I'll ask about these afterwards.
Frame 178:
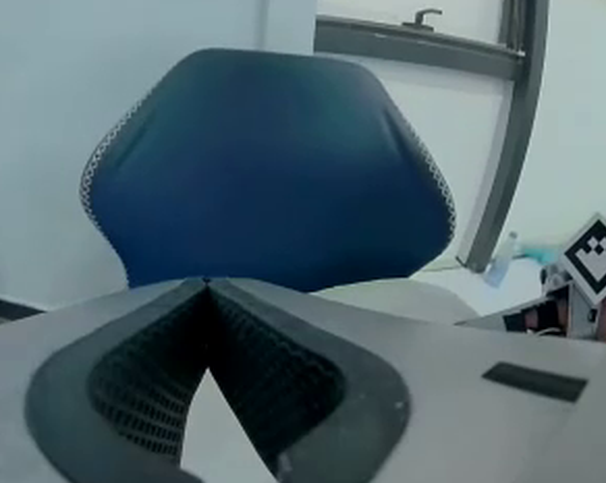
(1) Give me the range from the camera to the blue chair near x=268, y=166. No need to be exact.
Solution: 37 centimeters
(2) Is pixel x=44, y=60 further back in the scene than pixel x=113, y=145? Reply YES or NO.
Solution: YES
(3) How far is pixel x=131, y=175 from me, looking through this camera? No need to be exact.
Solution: 34 centimeters
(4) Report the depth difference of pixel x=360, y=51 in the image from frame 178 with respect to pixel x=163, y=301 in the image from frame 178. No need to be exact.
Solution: 70 centimeters
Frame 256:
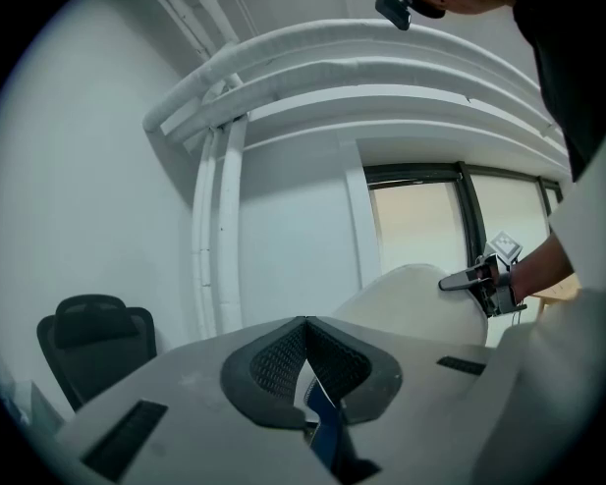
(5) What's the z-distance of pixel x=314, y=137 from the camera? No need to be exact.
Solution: 77 centimeters
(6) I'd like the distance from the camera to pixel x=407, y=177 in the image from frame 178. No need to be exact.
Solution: 39 centimeters
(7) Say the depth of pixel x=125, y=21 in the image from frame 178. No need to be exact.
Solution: 40 centimeters
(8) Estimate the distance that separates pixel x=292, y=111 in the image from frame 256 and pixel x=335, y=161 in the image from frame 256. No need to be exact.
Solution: 41 centimeters
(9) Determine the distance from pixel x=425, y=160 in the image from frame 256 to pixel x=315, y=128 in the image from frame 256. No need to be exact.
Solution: 82 centimeters
